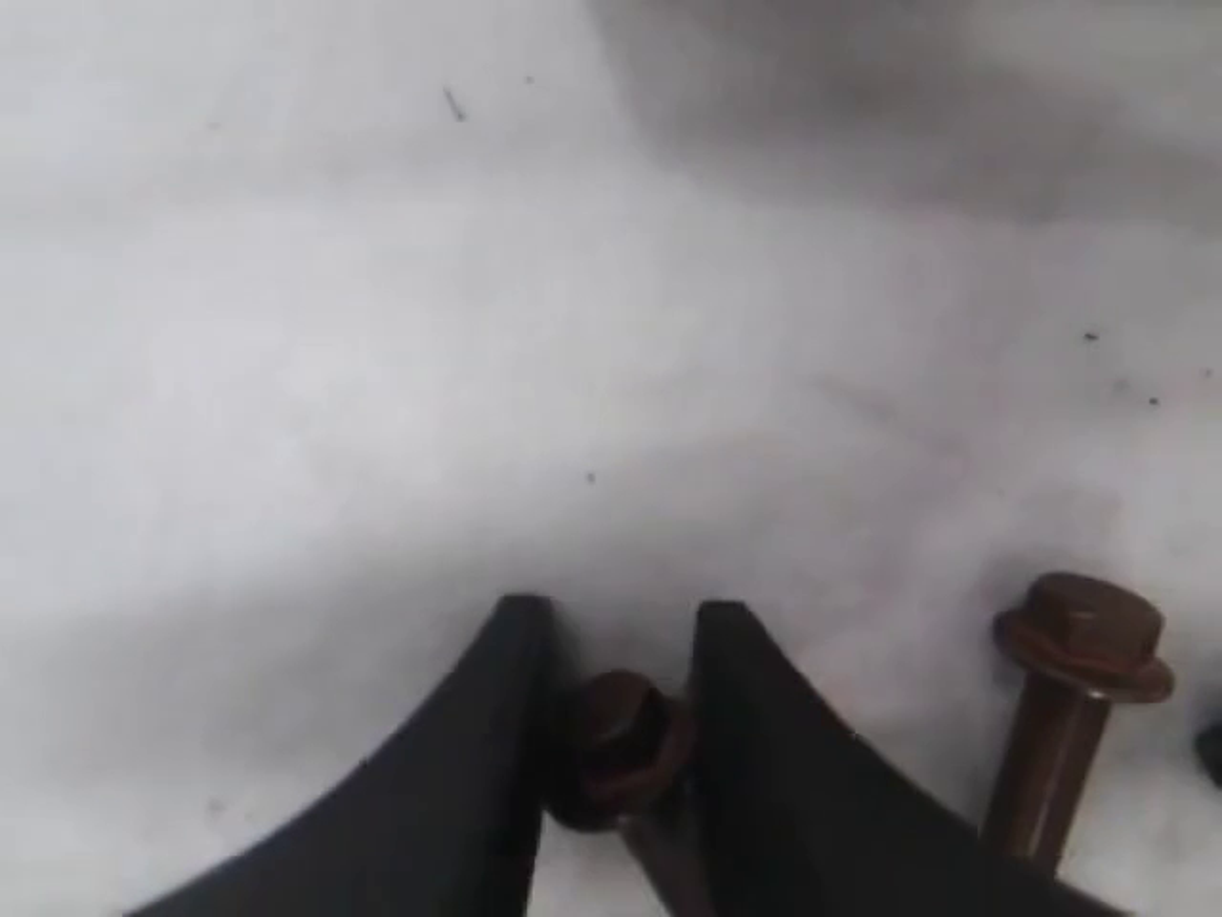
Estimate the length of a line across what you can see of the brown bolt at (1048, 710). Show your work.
Actual span ≈ 3.0 cm
Opposite edges: (993, 795), (1126, 590)
Apparent span = √((1126 - 993)² + (795 - 590)²) = 244 px
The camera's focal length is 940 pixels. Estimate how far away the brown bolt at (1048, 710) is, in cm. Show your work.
Depth = focal length · actual span / apparent span = 940 · 3.0 / 244 = 11.6 cm
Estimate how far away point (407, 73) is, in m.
0.11
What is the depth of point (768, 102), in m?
0.11
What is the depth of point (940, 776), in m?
0.13
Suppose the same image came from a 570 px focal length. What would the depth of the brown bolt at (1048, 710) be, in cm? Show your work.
Depth = focal length · actual span / apparent span = 570 · 3.0 / 244 = 7.0 cm
